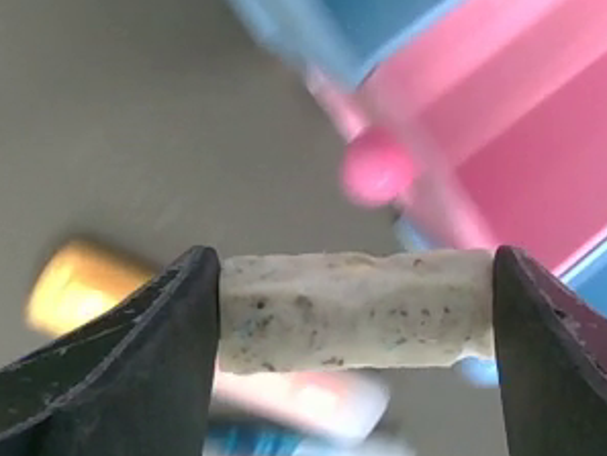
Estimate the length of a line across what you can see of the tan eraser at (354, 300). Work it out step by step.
Actual size ≈ 1.9 cm
Opposite edges: (353, 255), (357, 367)
Size in pixels = √((357 - 353)² + (367 - 255)²) = 112 px
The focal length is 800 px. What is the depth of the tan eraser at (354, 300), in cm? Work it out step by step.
Distance = focal length · actual size / size in pixels = 800 · 1.9 / 112 = 13.6 cm
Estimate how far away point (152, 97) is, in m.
0.221
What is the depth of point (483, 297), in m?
0.137
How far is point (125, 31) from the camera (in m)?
0.213
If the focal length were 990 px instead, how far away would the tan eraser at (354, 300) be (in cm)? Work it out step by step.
Distance = focal length · actual size / size in pixels = 990 · 1.9 / 112 = 16.8 cm
